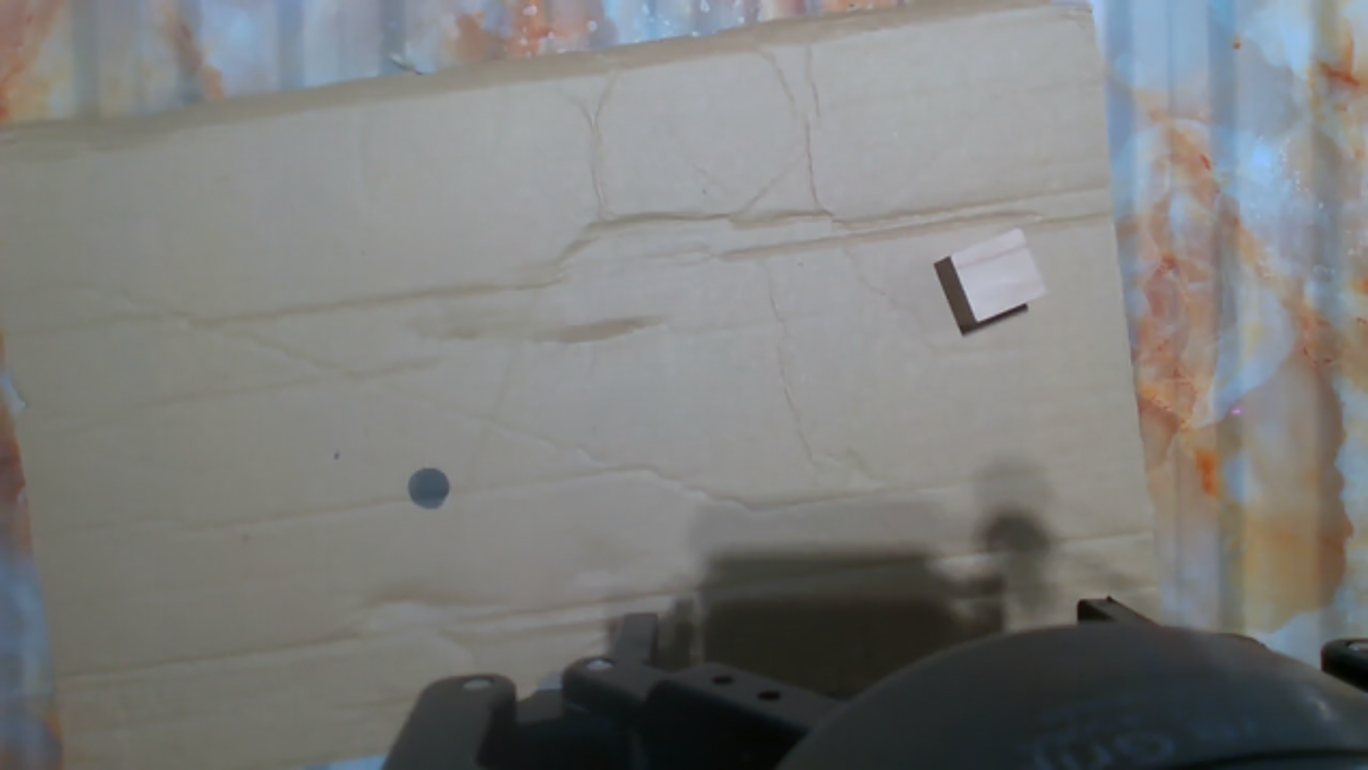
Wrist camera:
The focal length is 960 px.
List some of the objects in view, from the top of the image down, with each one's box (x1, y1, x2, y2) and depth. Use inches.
flattened brown cardboard sheet: [0, 0, 1154, 770], 16.6 in
white square block: [951, 229, 1047, 323], 15.3 in

